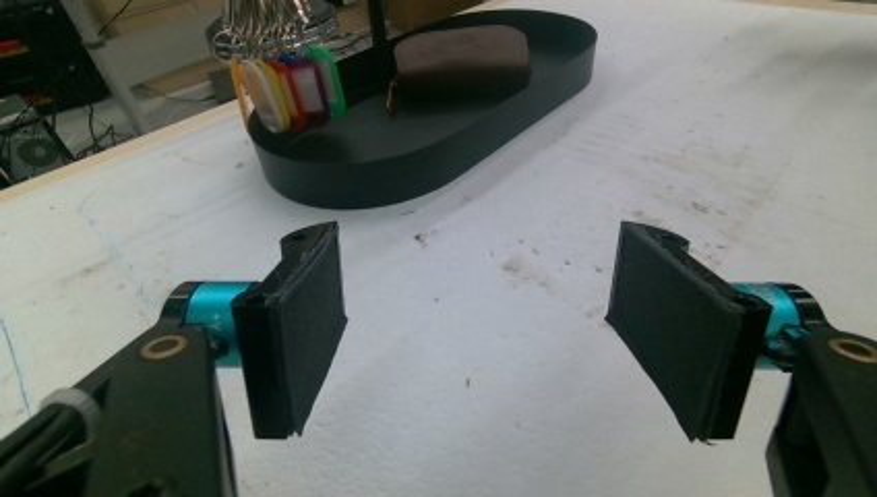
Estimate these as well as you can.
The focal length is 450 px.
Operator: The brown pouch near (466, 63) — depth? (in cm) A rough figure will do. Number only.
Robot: 34
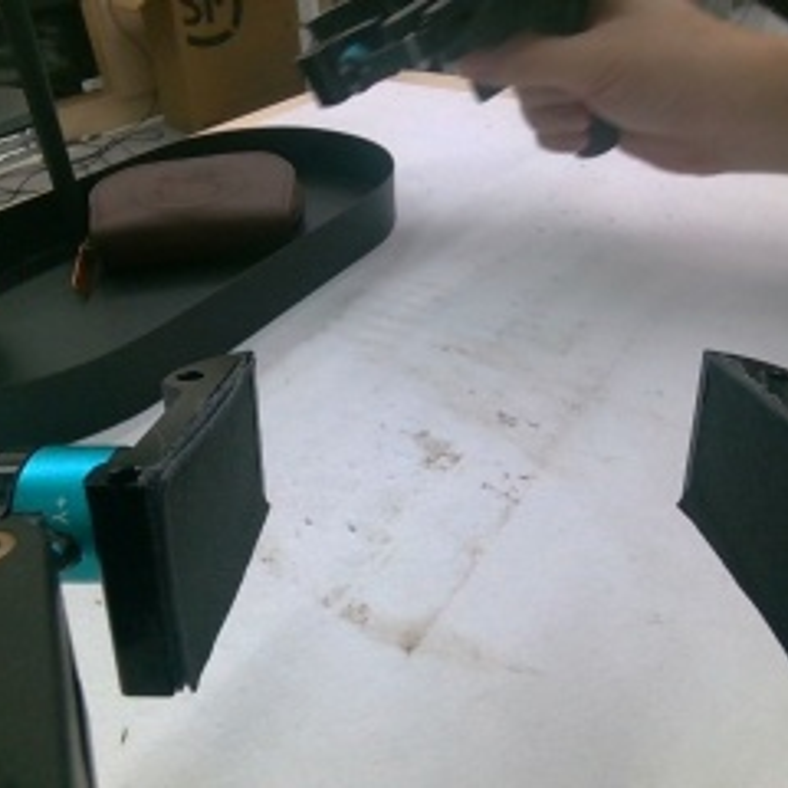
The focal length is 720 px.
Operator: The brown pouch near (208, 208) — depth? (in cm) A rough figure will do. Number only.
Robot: 36
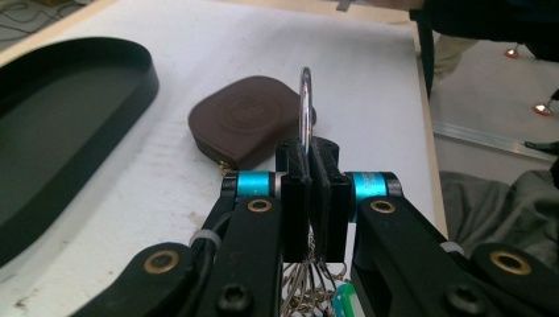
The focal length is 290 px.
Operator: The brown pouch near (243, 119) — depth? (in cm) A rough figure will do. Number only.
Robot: 26
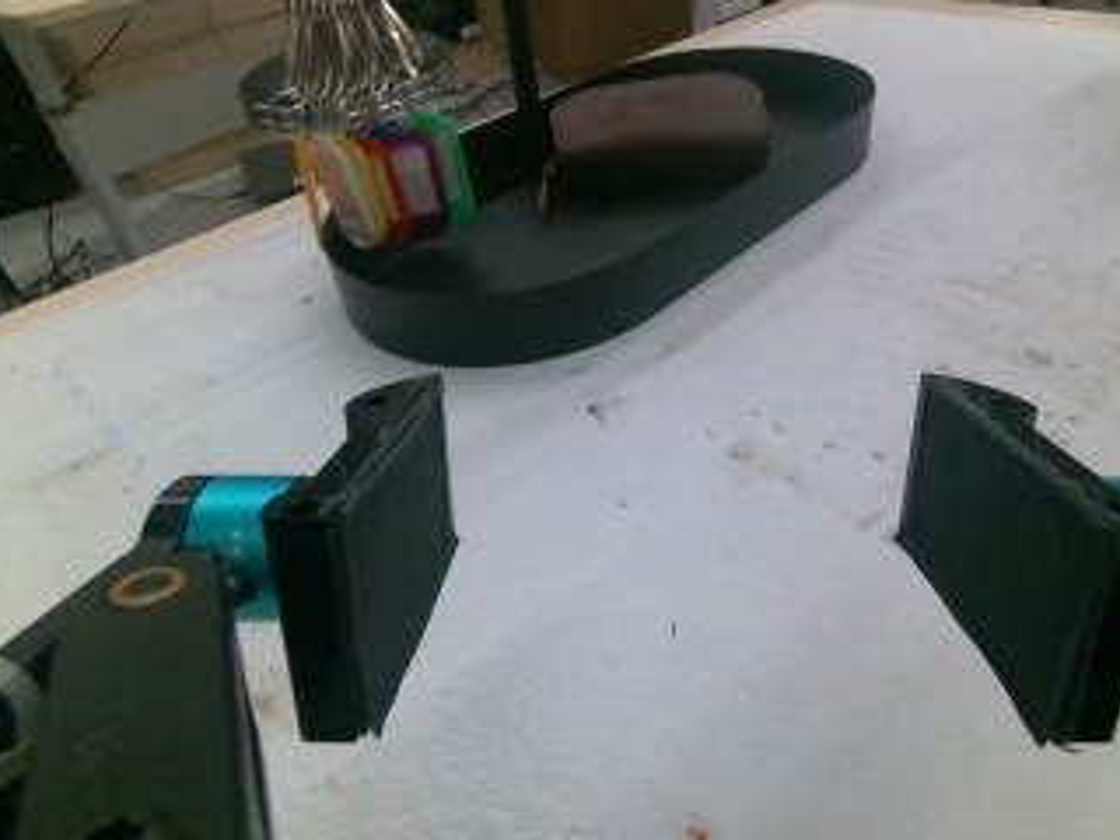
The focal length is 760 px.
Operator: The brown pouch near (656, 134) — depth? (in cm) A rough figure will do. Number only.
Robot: 36
